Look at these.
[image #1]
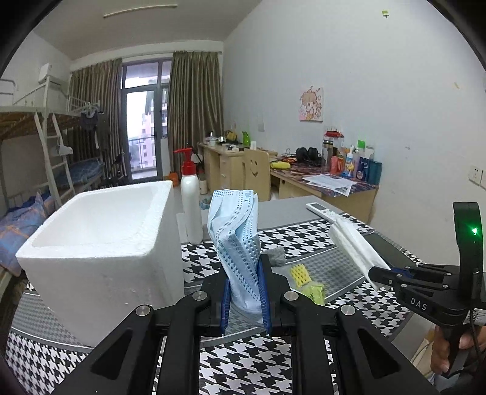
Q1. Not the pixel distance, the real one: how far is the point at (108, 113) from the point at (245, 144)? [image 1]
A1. 2.77 metres

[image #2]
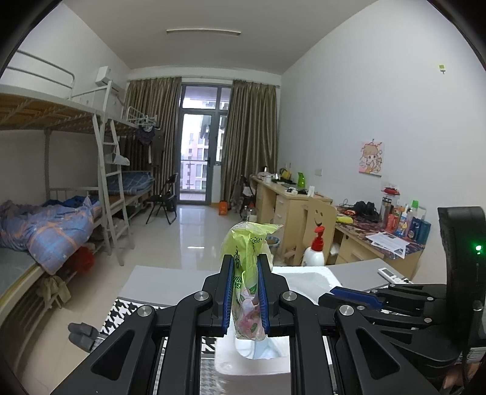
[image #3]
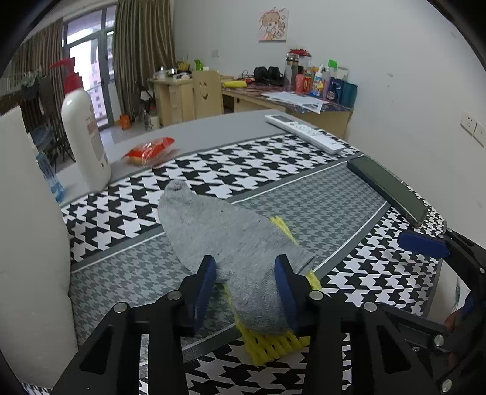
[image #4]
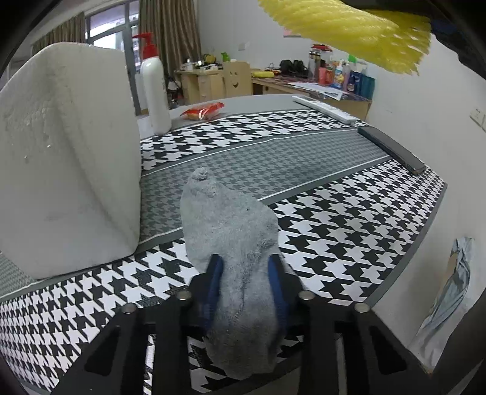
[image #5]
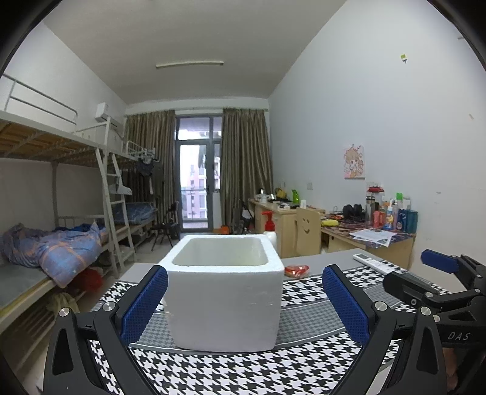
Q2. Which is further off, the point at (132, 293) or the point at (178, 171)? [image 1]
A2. the point at (178, 171)

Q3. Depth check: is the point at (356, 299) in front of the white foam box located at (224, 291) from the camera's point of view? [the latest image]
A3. yes

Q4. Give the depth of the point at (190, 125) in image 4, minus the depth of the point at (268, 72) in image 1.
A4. -1.48 metres

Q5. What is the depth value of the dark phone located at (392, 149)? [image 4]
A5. 0.25 metres

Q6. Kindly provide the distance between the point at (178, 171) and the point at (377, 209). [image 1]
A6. 3.36 metres

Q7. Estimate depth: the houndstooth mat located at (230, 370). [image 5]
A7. 0.21 metres

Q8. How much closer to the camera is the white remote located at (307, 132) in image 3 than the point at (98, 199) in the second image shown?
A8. 1.12 metres

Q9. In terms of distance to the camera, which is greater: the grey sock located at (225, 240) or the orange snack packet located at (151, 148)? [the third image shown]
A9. the orange snack packet

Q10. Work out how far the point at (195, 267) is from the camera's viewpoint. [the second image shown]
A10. 1.76 metres

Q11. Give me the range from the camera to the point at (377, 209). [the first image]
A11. 1.02 metres

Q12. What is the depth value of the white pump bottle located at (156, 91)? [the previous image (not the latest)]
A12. 0.23 metres

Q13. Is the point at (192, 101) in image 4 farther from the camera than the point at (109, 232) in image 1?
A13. yes

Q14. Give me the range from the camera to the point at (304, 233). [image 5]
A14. 1.40 metres

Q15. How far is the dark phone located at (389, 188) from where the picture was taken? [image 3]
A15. 0.22 metres

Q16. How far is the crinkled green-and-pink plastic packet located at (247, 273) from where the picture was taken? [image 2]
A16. 0.10 metres

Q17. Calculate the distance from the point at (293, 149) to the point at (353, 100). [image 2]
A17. 1.58 metres

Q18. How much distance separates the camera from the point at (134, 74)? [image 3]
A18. 2.15 metres

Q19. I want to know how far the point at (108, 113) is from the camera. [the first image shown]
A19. 2.47 metres

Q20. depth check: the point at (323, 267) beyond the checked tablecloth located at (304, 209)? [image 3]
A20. no

